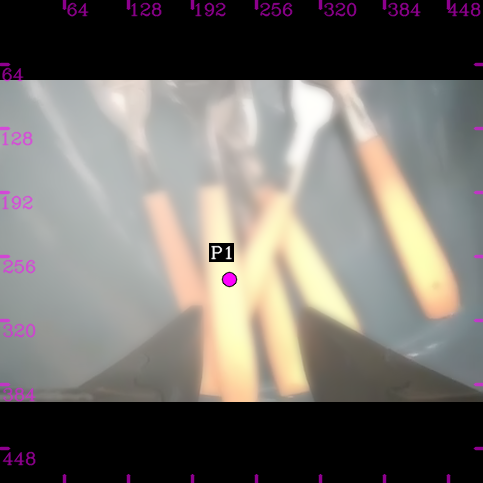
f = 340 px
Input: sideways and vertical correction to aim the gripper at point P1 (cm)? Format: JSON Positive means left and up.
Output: {"left_cm": 0.7, "up_cm": 0.1}
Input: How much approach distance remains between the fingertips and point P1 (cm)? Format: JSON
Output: {"estimate_cm": 3.2}
